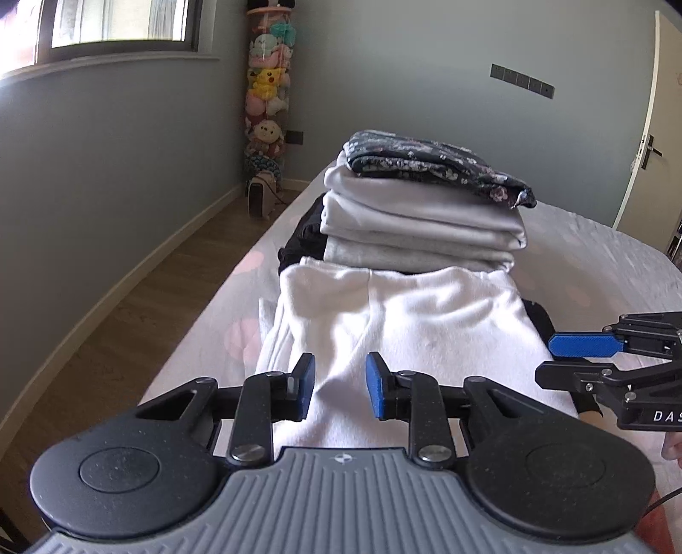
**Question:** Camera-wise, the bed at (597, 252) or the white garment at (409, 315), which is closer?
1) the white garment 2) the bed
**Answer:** 1)

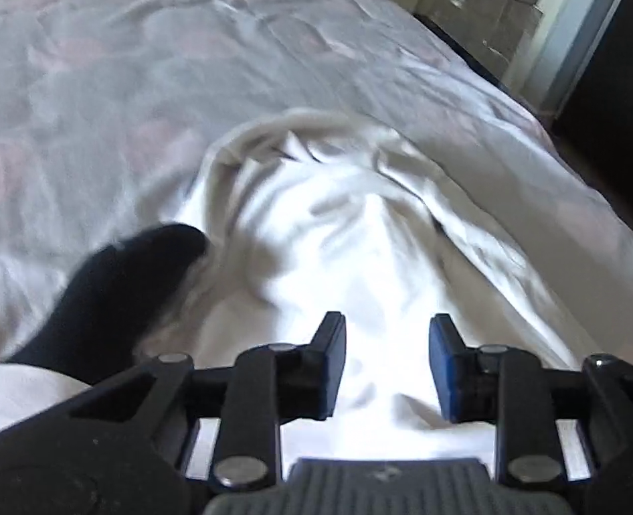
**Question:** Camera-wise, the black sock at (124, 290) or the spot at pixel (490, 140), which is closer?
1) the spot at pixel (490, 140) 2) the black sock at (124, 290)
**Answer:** 2)

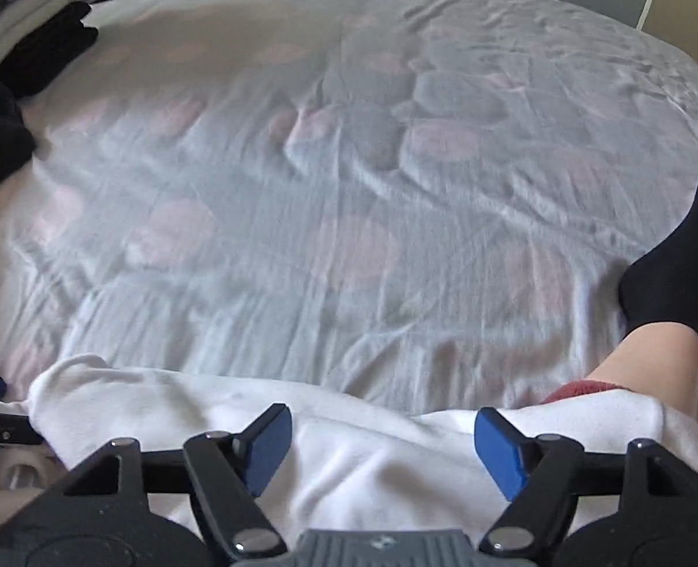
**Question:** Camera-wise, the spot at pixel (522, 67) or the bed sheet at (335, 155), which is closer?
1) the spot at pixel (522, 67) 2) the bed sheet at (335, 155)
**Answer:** 2)

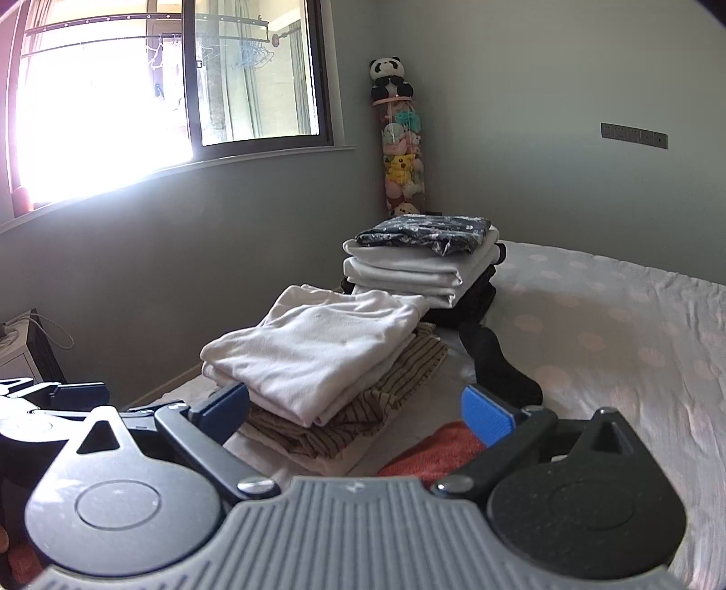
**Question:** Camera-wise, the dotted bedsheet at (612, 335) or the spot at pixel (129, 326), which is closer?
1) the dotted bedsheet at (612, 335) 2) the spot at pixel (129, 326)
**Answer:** 1)

